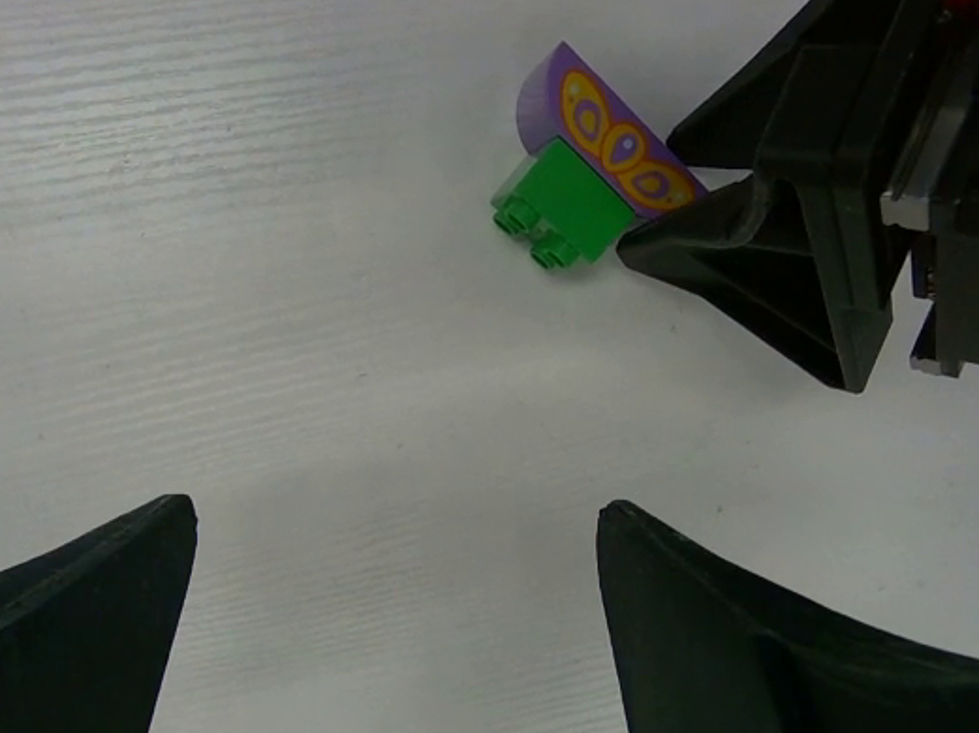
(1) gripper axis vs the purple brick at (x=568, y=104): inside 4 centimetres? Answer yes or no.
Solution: no
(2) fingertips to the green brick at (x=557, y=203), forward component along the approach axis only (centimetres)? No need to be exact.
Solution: 10 centimetres in the pointing direction.
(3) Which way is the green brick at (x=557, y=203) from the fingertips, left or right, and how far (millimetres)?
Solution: 44 millimetres right to line up with the green brick at (x=557, y=203).
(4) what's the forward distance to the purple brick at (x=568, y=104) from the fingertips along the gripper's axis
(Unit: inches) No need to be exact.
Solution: Roughly 4 inches ahead of the tips.
